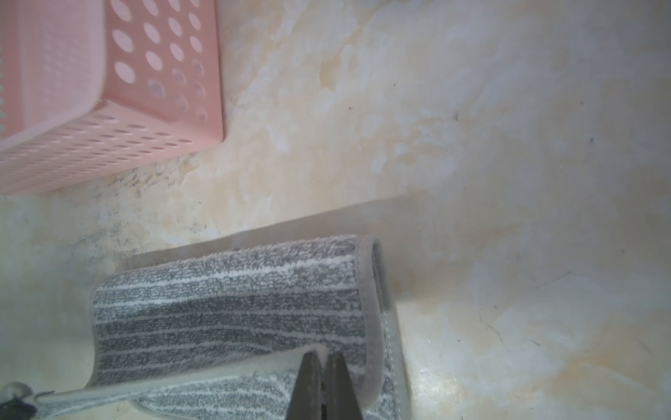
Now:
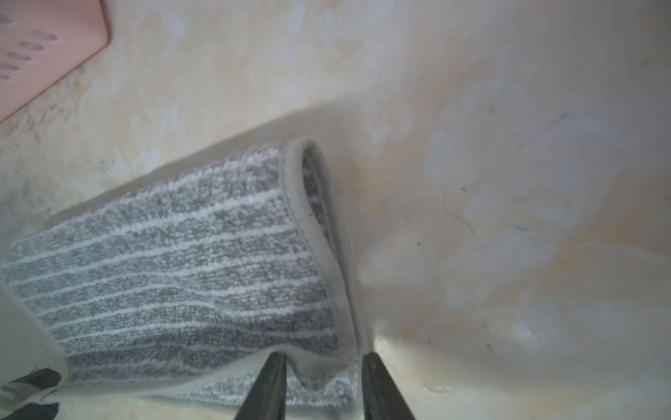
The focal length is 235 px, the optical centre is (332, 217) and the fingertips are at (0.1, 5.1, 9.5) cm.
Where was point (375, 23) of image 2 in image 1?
[437, 182]
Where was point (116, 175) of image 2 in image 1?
[206, 236]
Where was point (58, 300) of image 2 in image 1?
[127, 327]
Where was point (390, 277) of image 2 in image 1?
[433, 362]
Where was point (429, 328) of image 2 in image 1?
[462, 407]
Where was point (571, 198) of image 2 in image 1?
[574, 330]
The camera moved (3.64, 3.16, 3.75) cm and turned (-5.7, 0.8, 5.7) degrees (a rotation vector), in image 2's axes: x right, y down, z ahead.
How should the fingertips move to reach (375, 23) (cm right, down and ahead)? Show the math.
Same point in image 1: (437, 182)
Lens distortion: small, but non-square pixels can throw off triangulation
Depth by eye ≈ 8.8 cm
Right of the camera ≈ 1.6 cm
Down from the camera ≈ -6.8 cm
From the fingertips = (right, down, depth) - fingertips = (1.6, -6.8, 8.8) - (0.1, 5.1, 9.5) = (1.5, -11.9, -0.7) cm
Would the fingertips close on that exact spot? no
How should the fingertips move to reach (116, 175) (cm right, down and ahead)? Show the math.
Same point in image 1: (206, 236)
Lens distortion: small
Corrected for the turn = (206, 236) rotated by (5.7, -0.8, -5.7) degrees = (204, 225)
Shift in x = 204 - 116 = 88 px
Pixels from centre = 204 - 332 = -128 px
Depth = (focal length × move right - pixels from centre × move ahead) / shift = (235 × 3.64 - (-128) × 3.75) / 88 = (855.4 - (-480)) / 88 = 1335.4 / 88 = 15.2 cm
Right of the camera = (x - centre x) × depth / focal length = (116 - 332) × 15.2 / 235 = -14.0 cm
Down from the camera = (y - centre y) × depth / focal length = (175 - 217) × 15.2 / 235 = -2.7 cm
From the fingertips = (right, down, depth) - fingertips = (-14.0, -2.7, 15.2) - (0.1, 5.1, 9.5) = (-14.1, -7.8, 5.7) cm
Would the fingertips close on that exact spot? no
